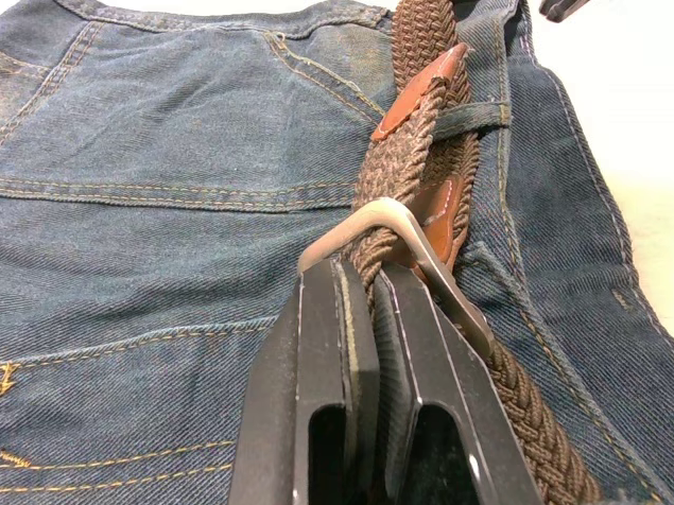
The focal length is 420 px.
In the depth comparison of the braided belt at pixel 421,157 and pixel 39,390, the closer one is the braided belt at pixel 421,157.
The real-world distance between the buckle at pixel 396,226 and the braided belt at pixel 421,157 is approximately 25 mm.
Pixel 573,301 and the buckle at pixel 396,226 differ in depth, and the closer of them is the buckle at pixel 396,226.
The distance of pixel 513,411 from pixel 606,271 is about 84 mm.
